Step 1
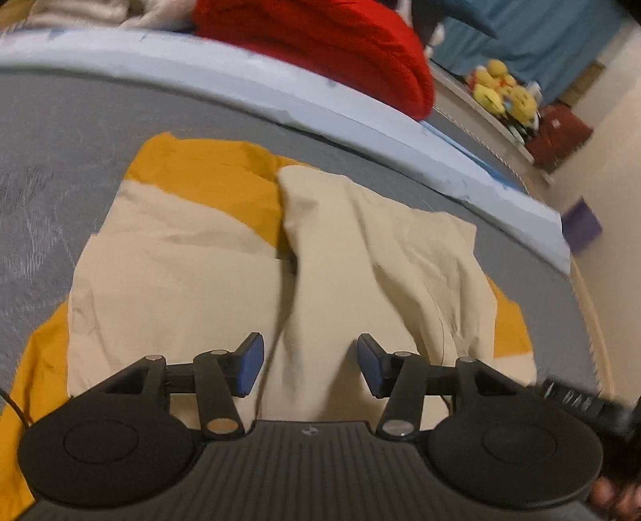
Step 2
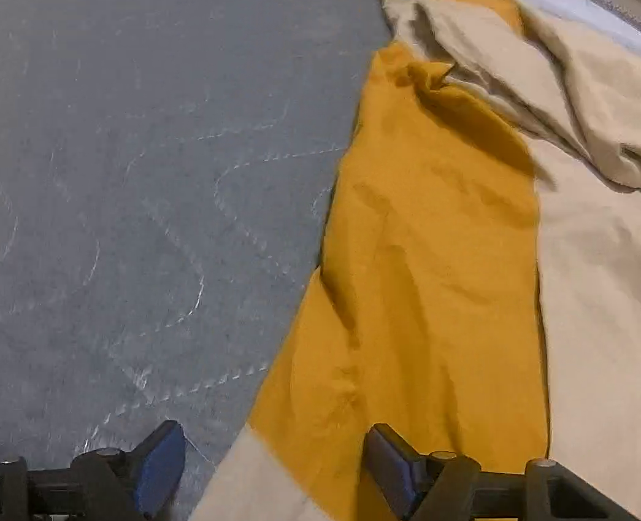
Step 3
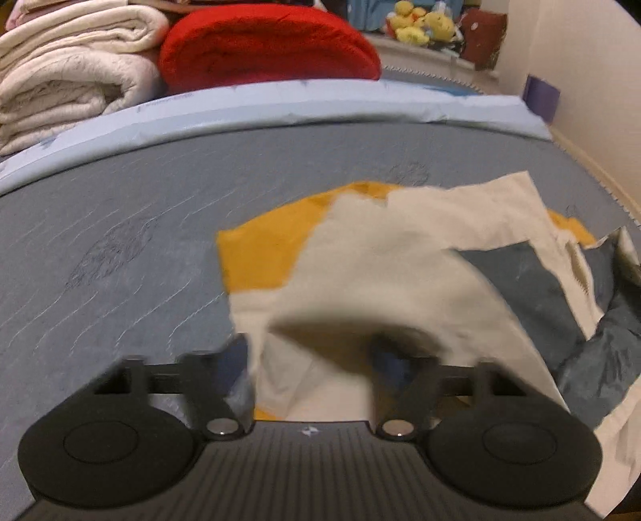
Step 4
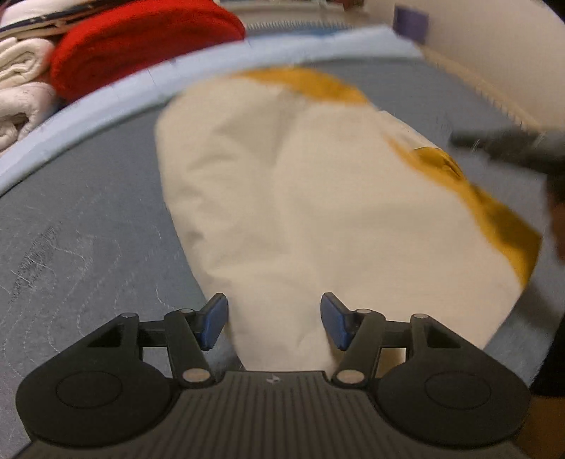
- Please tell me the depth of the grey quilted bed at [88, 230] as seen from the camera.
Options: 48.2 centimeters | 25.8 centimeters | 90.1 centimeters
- 25.8 centimeters
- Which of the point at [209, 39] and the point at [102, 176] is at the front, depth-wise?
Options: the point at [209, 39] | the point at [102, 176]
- the point at [102, 176]
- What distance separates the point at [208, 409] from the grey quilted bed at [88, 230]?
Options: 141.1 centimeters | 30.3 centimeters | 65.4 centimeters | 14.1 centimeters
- 30.3 centimeters
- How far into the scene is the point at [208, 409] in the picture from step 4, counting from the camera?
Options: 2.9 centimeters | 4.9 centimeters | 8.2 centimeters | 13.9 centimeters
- 4.9 centimeters
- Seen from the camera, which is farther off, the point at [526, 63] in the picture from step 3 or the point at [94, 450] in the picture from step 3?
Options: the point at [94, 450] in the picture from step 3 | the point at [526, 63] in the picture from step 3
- the point at [526, 63] in the picture from step 3
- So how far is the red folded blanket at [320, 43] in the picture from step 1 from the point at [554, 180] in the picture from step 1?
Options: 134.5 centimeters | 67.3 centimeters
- 134.5 centimeters
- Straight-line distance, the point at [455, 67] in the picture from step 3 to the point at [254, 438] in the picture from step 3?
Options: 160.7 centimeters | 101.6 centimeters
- 160.7 centimeters
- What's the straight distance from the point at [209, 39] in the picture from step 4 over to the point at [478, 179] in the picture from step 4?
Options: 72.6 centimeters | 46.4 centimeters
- 72.6 centimeters
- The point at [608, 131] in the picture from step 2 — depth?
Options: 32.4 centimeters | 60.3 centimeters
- 32.4 centimeters
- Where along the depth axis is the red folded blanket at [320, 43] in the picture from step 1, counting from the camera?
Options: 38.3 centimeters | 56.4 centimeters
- 38.3 centimeters
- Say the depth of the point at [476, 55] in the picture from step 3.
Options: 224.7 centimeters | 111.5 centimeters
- 111.5 centimeters
